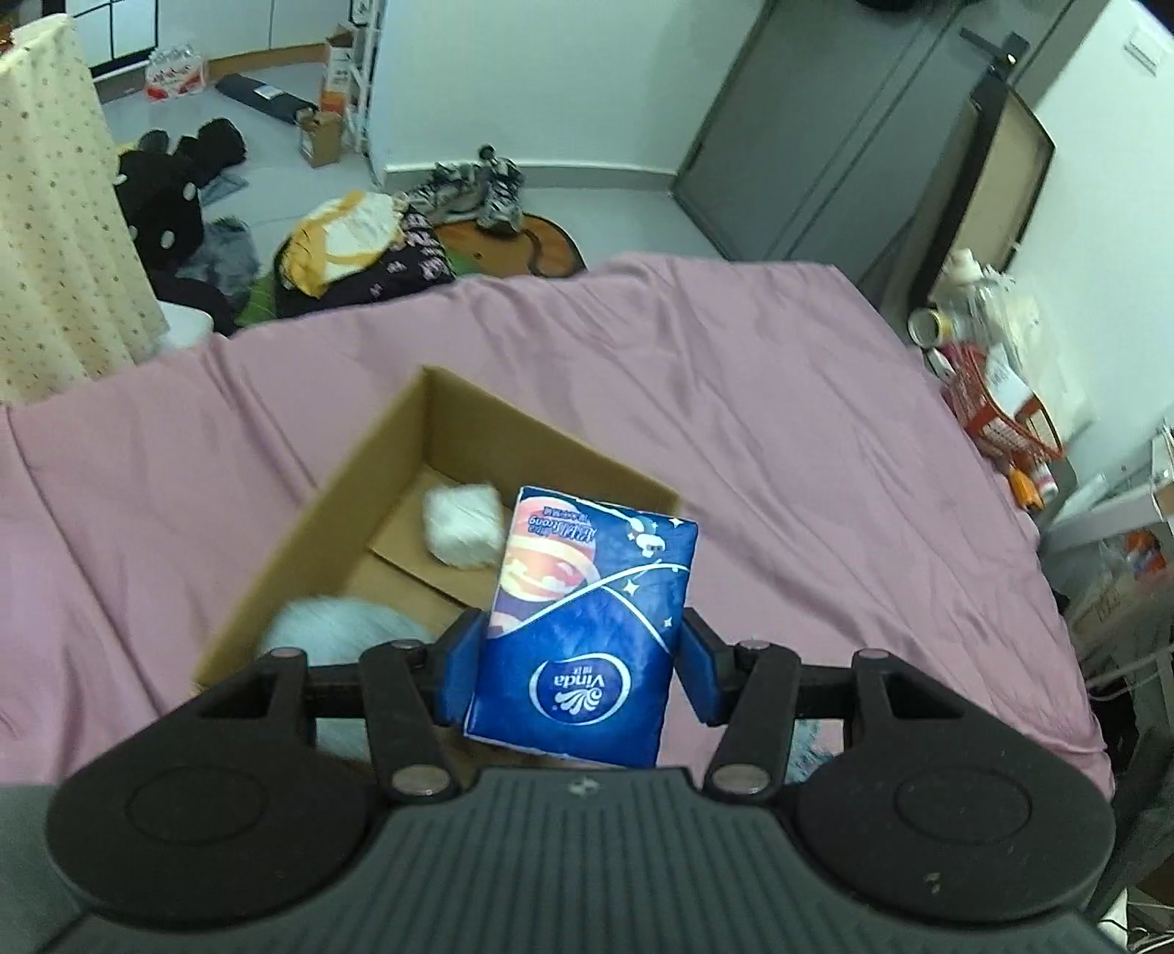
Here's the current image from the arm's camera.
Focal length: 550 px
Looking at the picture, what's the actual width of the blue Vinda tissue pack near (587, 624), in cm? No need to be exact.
4cm
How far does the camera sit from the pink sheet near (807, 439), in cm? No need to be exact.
45cm
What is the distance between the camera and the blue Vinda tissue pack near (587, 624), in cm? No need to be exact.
13cm
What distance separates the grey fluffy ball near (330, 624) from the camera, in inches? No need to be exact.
8in
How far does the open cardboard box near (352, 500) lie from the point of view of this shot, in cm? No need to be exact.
25cm
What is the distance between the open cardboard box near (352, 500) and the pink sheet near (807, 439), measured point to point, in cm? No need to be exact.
37cm
